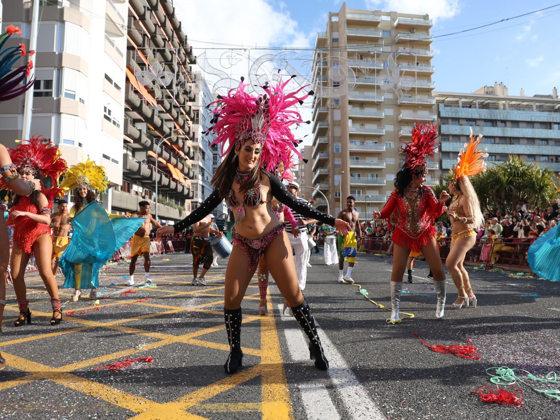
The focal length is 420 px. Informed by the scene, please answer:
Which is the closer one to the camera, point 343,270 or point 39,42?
point 343,270

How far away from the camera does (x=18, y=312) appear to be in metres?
6.10

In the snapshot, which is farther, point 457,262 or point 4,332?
point 457,262

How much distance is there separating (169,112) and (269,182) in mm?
50935

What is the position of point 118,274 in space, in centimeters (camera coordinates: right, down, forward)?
(-458, 183, 1181)

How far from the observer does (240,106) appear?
12.6ft

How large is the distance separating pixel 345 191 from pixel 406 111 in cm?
1670

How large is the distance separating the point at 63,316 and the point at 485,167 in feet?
21.8

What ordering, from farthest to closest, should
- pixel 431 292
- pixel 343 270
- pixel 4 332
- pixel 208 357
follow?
pixel 343 270 > pixel 431 292 > pixel 4 332 > pixel 208 357

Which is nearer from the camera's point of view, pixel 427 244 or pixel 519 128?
pixel 427 244

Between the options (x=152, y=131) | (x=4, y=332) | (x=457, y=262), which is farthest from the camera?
(x=152, y=131)

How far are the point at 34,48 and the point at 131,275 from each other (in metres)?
9.74

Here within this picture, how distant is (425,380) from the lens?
119 inches

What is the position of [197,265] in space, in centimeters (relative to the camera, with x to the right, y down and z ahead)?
(-189, 128, 956)

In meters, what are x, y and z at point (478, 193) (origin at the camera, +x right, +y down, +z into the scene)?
(15.90, -1.33, 33.42)

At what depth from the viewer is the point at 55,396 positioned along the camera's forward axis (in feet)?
9.04

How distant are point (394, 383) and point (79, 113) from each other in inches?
1197

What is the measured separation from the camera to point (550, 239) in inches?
250

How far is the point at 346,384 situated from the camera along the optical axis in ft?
9.65

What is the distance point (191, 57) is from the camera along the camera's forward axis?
62.9 metres

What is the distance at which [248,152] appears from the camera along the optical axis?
11.6 ft

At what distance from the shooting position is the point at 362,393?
276 cm

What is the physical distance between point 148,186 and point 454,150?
2150 inches
